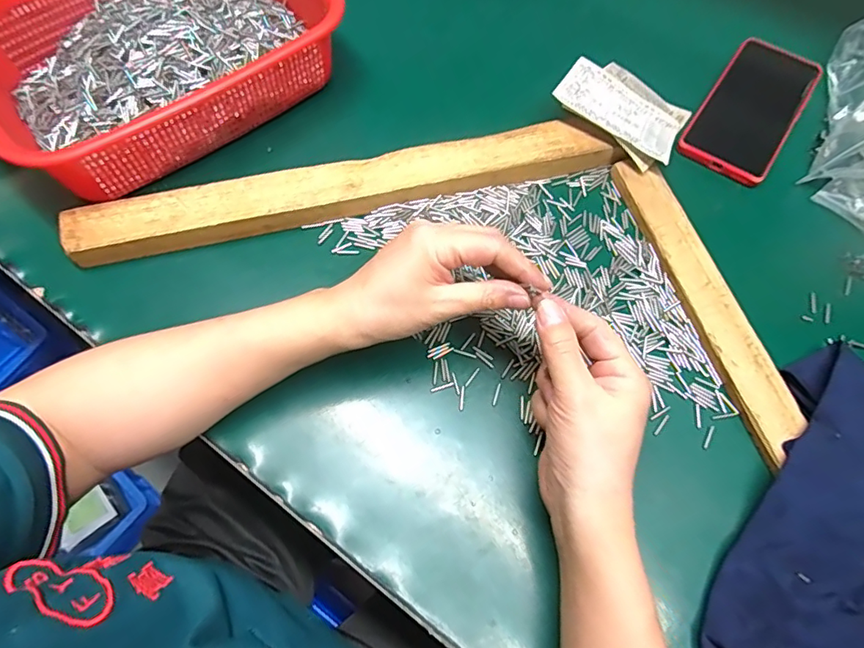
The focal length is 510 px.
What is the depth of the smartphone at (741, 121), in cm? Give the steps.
Edges: (782, 49), (713, 171)
Actual span across the line of sight ≈ 12.8 cm
Apparent span = √((782 - 713)² + (171 - 49)²) = 140 px
Depth = focal length × actual span / apparent span = 510 × 12.8 / 140 = 46.6 cm
